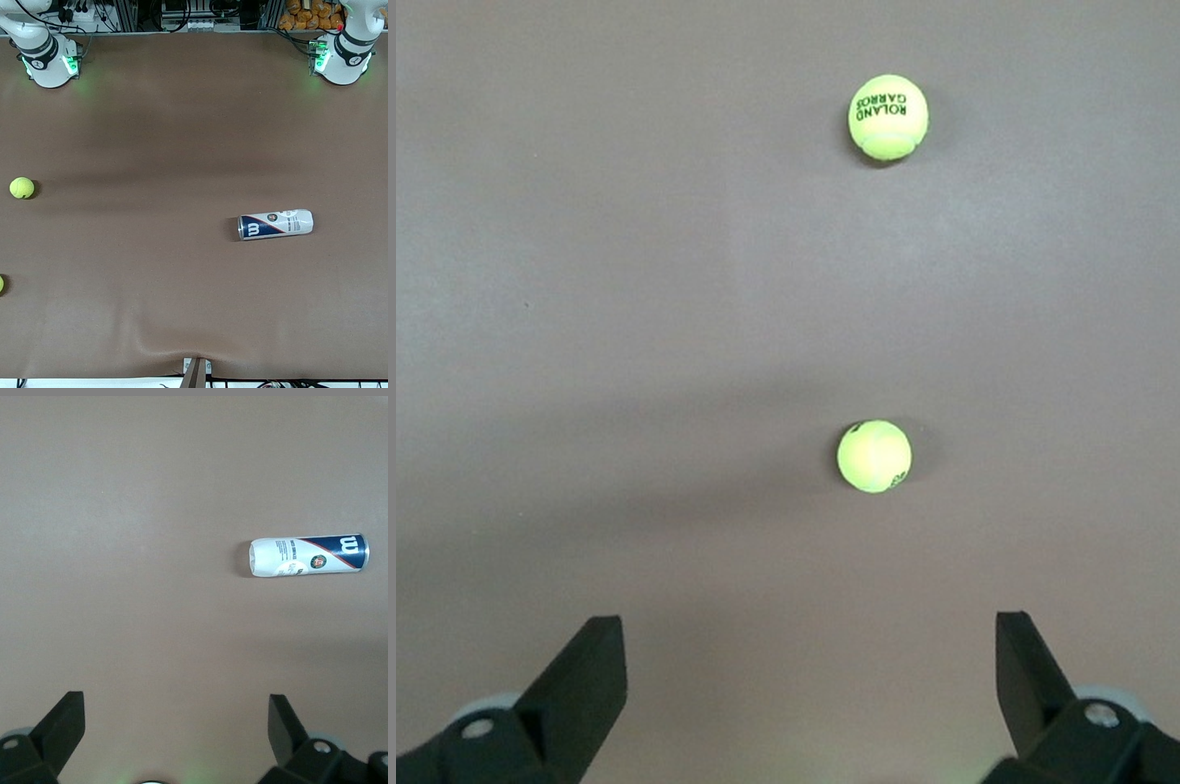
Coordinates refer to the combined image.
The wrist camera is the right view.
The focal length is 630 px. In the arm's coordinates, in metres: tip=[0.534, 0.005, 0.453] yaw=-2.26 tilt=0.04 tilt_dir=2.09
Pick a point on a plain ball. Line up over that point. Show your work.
Plain ball: pixel (874, 455)
Spot straight below the gripper: (843, 385)
Error right in the image ≈ 0.030 m
Error up in the image ≈ -0.058 m
Image right, in the arm's axes = (cos(yaw), sin(yaw)) = (cos(-2.26), sin(-2.26)) = (-0.636, -0.772)
Image up, in the arm's axes = (-sin(yaw), cos(yaw)) = (0.772, -0.636)
Move = error right · image right + error up · image up = 0.030 · (-0.636, -0.772) + (-0.058) · (0.772, -0.636) = (-0.064, 0.014) m
Goal = tip + move = (0.534, 0.005) + (-0.064, 0.014) = (0.470, 0.019) m
Distance to move = √((-0.064)² + 0.014²) = 0.066 m
Lined up already (within 0.02 m)? 0.066 ≥ 0.02, so no
